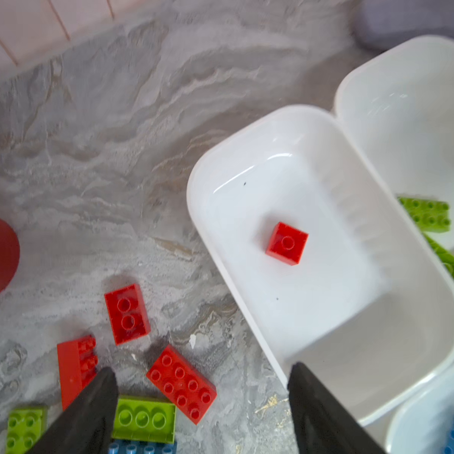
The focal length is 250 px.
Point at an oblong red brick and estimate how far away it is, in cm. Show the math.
Location: (182, 383)
Edges: (156, 360), (208, 409)
Size in pixels = √((208 − 156)² + (409 − 360)²) = 71 px
True size ≈ 6.4 cm
Depth = focal length × true size / size in pixels = 250 × 6.4 / 71 = 22.5 cm
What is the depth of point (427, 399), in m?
0.255
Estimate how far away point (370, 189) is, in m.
0.235
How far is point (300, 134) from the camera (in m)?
0.263
